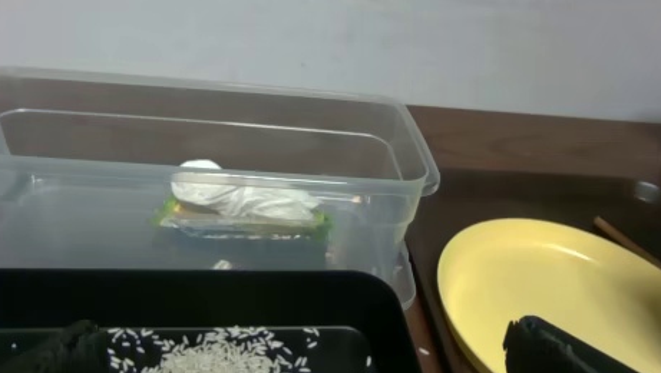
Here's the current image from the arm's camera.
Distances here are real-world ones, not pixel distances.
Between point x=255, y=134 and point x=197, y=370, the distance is 18.9 centimetres.
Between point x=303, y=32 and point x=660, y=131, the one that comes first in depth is point x=303, y=32.
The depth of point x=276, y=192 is 26.4 centimetres.
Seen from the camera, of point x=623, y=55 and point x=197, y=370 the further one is point x=623, y=55.
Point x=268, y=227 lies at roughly 27.6 centimetres from the camera.
